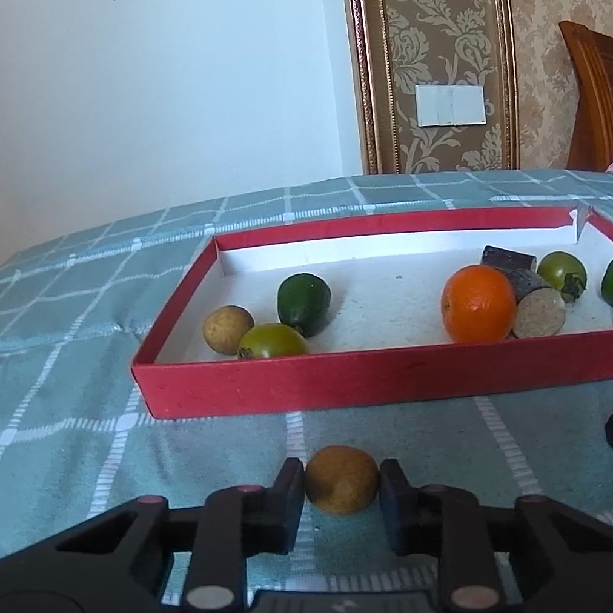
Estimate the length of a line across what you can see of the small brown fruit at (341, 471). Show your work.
Physical size ≈ 2.4 cm
Opposite edges: (341, 445), (341, 514)
Size in the image = 514 - 445 = 69 px
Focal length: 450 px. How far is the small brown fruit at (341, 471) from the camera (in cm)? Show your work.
Distance = focal length · physical size / size in the image = 450 · 2.4 / 69 = 15.7 cm
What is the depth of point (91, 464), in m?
0.190
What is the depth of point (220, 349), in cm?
24.6
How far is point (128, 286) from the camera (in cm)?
37.0
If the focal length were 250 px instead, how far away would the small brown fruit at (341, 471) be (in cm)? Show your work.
Distance = focal length · physical size / size in the image = 250 · 2.4 / 69 = 8.7 cm
